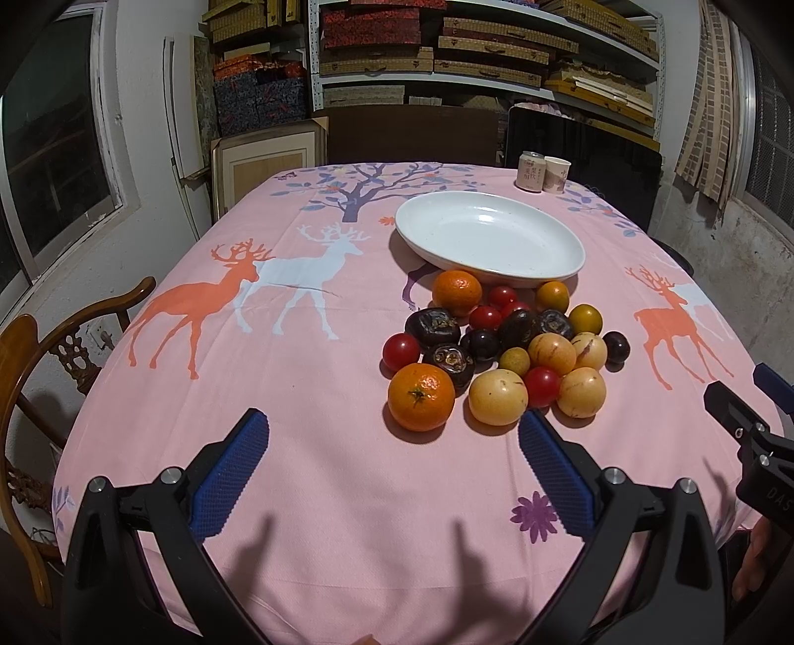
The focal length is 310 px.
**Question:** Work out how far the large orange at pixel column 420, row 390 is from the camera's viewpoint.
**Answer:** 7.3 in

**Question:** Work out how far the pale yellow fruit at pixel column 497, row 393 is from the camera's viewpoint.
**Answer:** 7.6 in

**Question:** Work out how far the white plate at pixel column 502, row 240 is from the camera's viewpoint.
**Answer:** 15.6 in

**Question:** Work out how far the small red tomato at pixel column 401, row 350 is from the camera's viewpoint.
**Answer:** 9.1 in

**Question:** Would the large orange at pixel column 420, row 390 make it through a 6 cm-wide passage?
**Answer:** Yes

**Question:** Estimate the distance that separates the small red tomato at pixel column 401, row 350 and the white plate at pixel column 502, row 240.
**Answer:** 10.3 in

